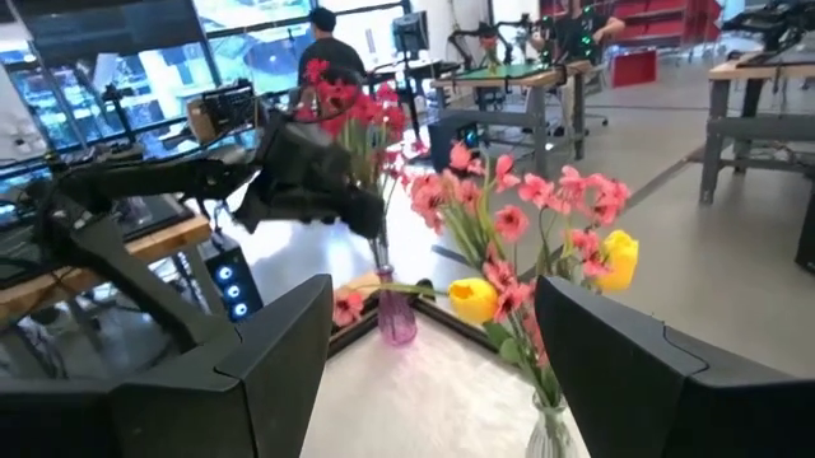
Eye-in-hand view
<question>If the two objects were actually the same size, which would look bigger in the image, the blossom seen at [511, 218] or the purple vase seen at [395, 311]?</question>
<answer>The blossom.</answer>
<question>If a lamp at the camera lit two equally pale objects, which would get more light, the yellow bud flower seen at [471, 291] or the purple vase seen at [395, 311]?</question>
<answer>The yellow bud flower.</answer>
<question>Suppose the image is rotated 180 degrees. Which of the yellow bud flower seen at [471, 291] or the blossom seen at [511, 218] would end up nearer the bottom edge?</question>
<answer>The blossom.</answer>
